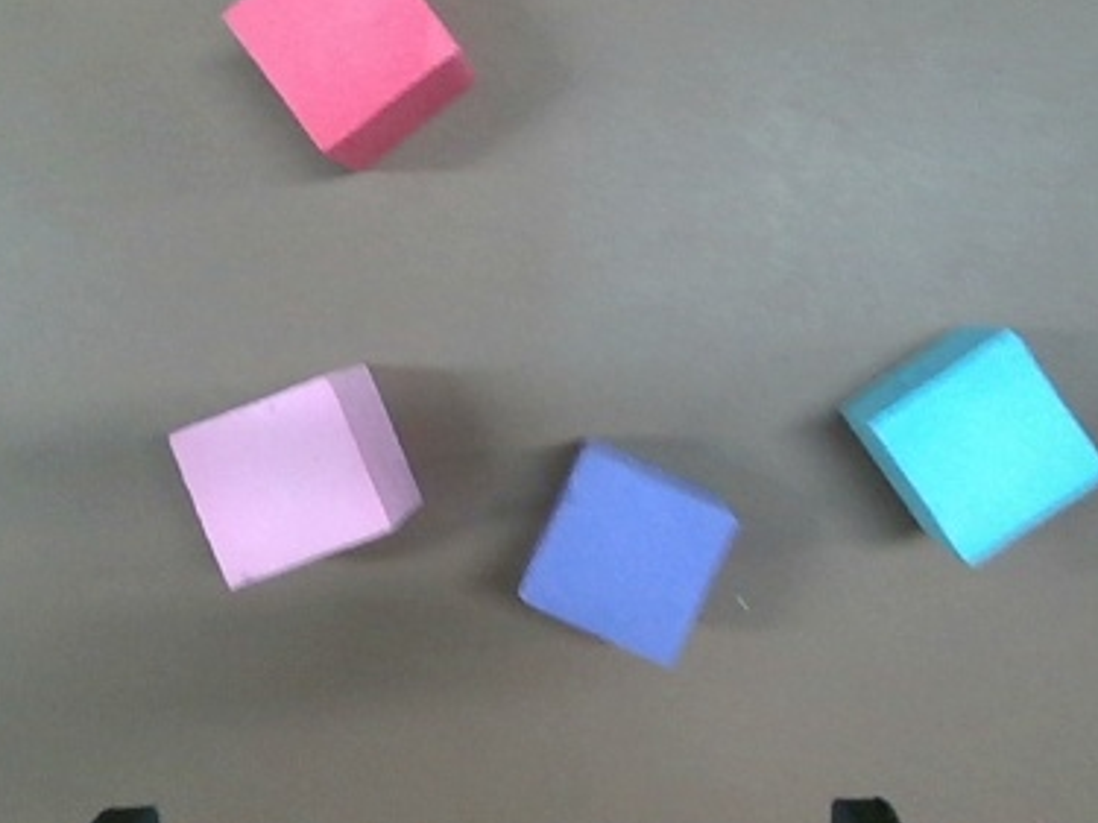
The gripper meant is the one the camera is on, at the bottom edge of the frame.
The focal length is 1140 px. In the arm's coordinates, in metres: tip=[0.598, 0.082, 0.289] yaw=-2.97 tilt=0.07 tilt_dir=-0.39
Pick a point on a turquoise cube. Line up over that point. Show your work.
Turquoise cube: at (967, 426)
Spot straight below the gripper: (577, 522)
Error right in the picture ≈ 0.135 m
Error up in the picture ≈ 0.033 m
Picture right, in the arm's axes = (cos(yaw), sin(yaw)) = (cos(-2.97), sin(-2.97)) = (-0.985, -0.171)
Picture up, in the arm's axes = (-sin(yaw), cos(yaw)) = (0.171, -0.985)
Move = error right · picture right + error up · picture up = 0.135 · (-0.985, -0.171) + 0.033 · (0.171, -0.985) = (-0.127, -0.056) m
Target = tip + move = (0.598, 0.082) + (-0.127, -0.056) = (0.471, 0.026) m
Distance to move = √((-0.127)² + (-0.056)²) = 0.139 m
Lined up to begin with (within 0.02 m)? 0.139 ≥ 0.02, so no
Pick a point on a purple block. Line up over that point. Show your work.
Purple block: at (636, 543)
Spot straight below the gripper: (577, 522)
Error right in the picture ≈ 0.021 m
Error up in the picture ≈ -0.008 m
Picture right, in the arm's axes = (cos(yaw), sin(yaw)) = (cos(-2.97), sin(-2.97)) = (-0.985, -0.171)
Picture up, in the arm's axes = (-sin(yaw), cos(yaw)) = (0.171, -0.985)
Move = error right · picture right + error up · picture up = 0.021 · (-0.985, -0.171) + (-0.008) · (0.171, -0.985) = (-0.022, 0.004) m
Target = tip + move = (0.598, 0.082) + (-0.022, 0.004) = (0.576, 0.086) m
Distance to move = √((-0.022)² + 0.004²) = 0.022 m
Lined up to begin with (within 0.02 m)? 0.022 ≥ 0.02, so no
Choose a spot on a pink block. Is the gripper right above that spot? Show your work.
Pink block: at (338, 24)
Spot straight below the gripper: (577, 522)
Error right in the picture ≈ -0.080 m
Error up in the picture ≈ 0.171 m
Picture right, in the arm's axes = (cos(yaw), sin(yaw)) = (cos(-2.97), sin(-2.97)) = (-0.985, -0.171)
Picture up, in the arm's axes = (-sin(yaw), cos(yaw)) = (0.171, -0.985)
Move = error right · picture right + error up · picture up = -0.080 · (-0.985, -0.171) + 0.171 · (0.171, -0.985) = (0.108, -0.155) m
Target = tip + move = (0.598, 0.082) + (0.108, -0.155) = (0.706, -0.073) m
Distance to move = √(0.108² + (-0.155)²) = 0.189 m
Lined up (within 0.02 m)? 0.189 ≥ 0.02, so no
